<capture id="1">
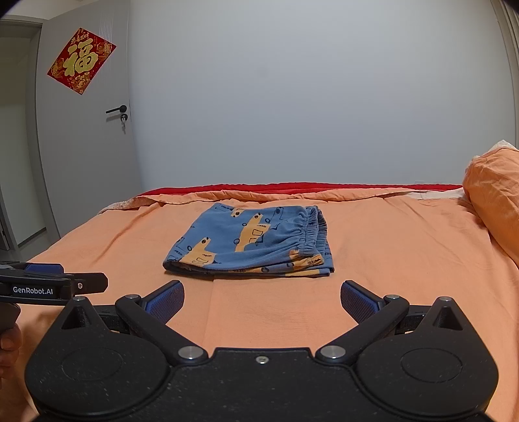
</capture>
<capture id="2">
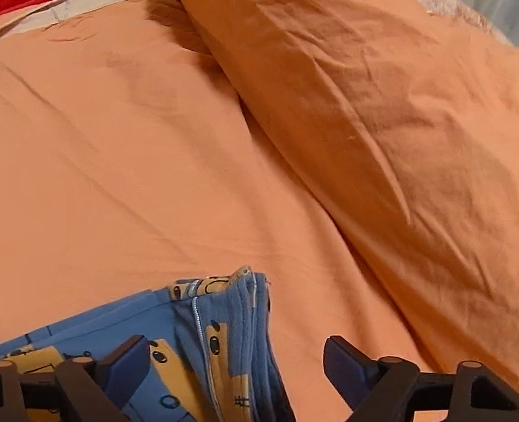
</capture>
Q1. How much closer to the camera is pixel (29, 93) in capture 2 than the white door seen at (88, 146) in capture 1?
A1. 1.11 metres

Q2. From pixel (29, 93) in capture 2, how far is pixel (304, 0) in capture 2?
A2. ~0.23 metres

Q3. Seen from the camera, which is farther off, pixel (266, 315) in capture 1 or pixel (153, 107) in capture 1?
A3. Pixel (153, 107) in capture 1

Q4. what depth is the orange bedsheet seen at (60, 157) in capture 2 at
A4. ~0.23 metres

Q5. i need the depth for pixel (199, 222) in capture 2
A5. ~0.24 metres

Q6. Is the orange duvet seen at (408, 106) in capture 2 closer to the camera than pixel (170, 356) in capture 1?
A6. No

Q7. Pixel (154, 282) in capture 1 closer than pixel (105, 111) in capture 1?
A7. Yes

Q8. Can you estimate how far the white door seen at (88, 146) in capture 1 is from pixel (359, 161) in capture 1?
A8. ~1.90 metres

